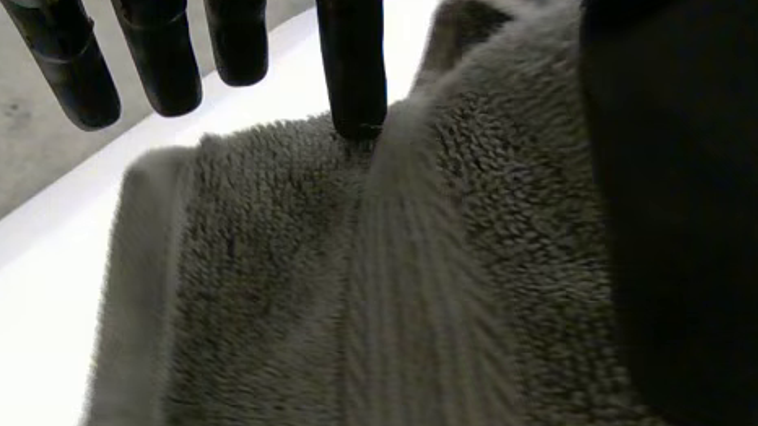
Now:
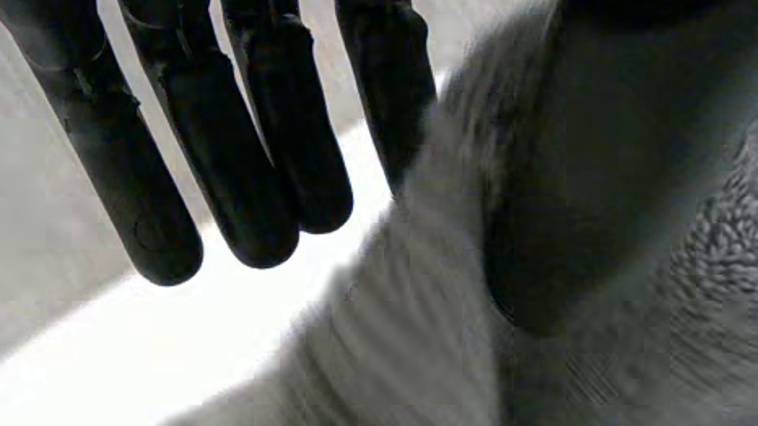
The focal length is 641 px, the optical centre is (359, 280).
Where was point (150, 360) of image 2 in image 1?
out of view
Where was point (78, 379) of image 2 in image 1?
out of view
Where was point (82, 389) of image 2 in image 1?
out of view
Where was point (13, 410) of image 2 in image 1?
out of view
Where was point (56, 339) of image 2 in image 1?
out of view
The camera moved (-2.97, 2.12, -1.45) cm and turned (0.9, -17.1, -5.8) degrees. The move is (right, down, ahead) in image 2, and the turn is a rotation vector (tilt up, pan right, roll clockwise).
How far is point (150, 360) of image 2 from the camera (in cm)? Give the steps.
Same point in image 1: out of view, so can't triangulate
Estimated depth: about 45.2 cm
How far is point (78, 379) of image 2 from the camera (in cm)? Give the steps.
Same point in image 1: out of view, so can't triangulate
Estimated depth: about 45.8 cm
